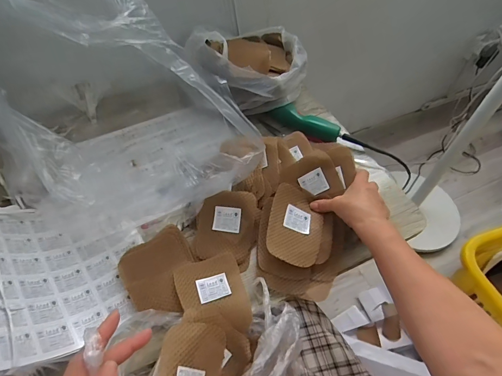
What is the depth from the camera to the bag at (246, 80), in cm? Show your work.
Opposite edges: (187, 52), (306, 52)
True size parallel to the image plane ≈ 26.1 cm
Apparent size = 306 - 187 = 119 px
Focal length ≈ 320 px
Distance from the camera = focal length * true size / apparent size = 320 * 26.1 / 119 = 70.2 cm
